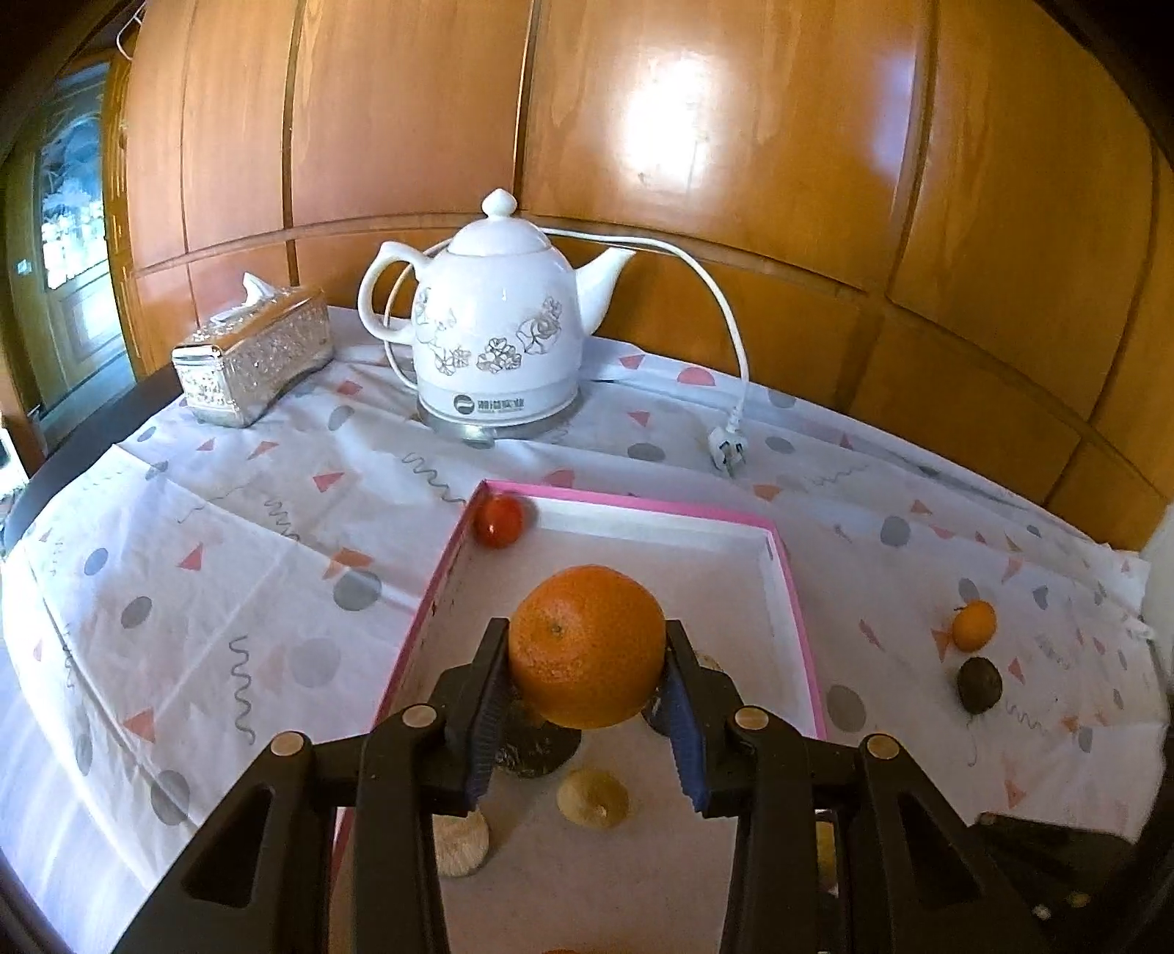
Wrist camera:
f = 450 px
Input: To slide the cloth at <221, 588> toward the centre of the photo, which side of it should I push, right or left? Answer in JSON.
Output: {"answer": "left"}
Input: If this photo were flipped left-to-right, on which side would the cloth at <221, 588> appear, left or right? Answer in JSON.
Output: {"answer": "right"}
